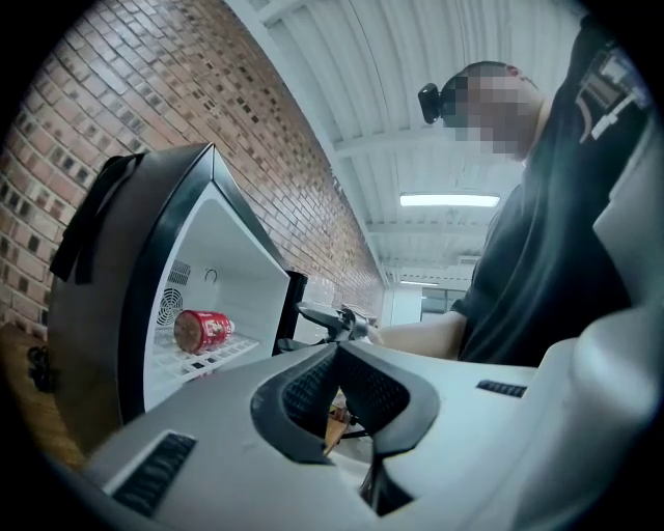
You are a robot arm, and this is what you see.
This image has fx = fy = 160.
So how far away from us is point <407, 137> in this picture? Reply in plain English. Estimated at 1221 mm.
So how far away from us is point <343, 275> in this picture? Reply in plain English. Estimated at 1947 mm.
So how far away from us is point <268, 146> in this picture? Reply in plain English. Estimated at 762 mm.
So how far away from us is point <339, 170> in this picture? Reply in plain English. Estimated at 1609 mm.
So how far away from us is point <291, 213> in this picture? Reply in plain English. Estimated at 1021 mm.
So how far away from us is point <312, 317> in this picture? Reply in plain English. Estimated at 320 mm.
